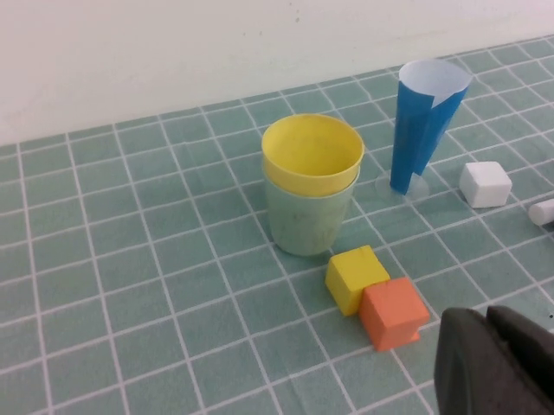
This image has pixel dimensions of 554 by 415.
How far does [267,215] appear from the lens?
0.513m

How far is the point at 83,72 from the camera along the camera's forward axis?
1.844 feet

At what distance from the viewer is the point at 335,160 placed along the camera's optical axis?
455 millimetres

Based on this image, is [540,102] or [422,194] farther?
[540,102]

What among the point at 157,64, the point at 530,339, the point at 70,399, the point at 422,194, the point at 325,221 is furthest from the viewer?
the point at 157,64

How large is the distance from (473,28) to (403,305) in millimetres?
502

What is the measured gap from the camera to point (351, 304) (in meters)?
0.420

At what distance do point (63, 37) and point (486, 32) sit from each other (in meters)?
0.558

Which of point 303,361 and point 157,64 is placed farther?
point 157,64

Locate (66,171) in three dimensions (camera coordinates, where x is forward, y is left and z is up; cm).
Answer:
(55.3, 22.1, 4.3)

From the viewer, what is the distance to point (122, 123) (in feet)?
2.014

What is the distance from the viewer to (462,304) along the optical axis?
445 millimetres

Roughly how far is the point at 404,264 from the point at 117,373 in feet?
0.843

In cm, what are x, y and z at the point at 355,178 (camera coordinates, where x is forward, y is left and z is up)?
(41.5, -6.1, 2.7)

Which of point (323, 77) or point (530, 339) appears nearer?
point (530, 339)

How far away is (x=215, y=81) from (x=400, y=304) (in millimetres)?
366

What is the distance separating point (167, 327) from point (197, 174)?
18.7 centimetres

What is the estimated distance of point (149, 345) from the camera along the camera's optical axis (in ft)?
1.350

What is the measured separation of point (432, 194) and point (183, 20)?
32.0 centimetres

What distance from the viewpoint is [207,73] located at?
2.029 ft

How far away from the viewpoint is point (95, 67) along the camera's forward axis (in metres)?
0.563

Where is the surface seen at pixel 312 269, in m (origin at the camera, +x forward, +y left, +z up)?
(0.466, -0.031, -0.051)

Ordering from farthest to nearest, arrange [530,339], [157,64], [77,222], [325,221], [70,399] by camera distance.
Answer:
[157,64], [77,222], [325,221], [70,399], [530,339]
